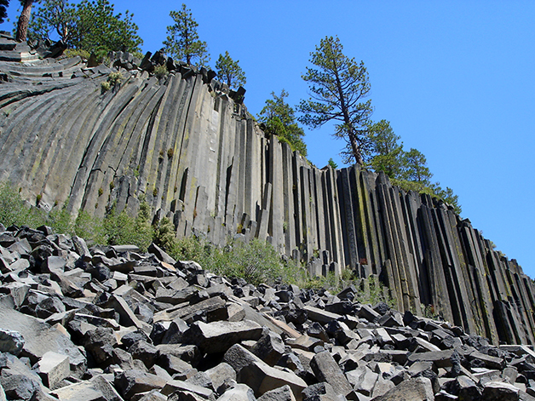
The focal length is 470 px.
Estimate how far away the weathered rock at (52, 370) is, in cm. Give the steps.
Edge pixels: (42, 380), (68, 356)
Physical size ≈ 24.9 cm
Size in pixels = sqrt((68 - 42)^2 + (380 - 356)^2) = 35 px
Distance from the camera = focal length * physical size / size in pixels = 470 * 24.9 / 35 = 334.4 cm
